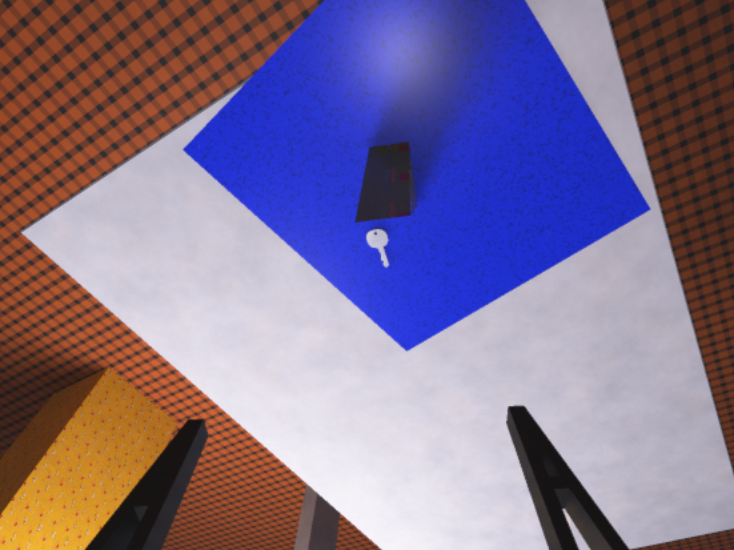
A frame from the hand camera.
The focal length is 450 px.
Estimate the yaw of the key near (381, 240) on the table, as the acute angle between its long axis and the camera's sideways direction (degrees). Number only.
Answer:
73
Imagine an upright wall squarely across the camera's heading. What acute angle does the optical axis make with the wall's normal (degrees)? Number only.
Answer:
55
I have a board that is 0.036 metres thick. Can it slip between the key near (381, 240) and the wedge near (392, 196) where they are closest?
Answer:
No.
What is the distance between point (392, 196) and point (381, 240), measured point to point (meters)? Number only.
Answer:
0.183
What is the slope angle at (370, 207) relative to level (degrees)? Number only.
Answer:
90
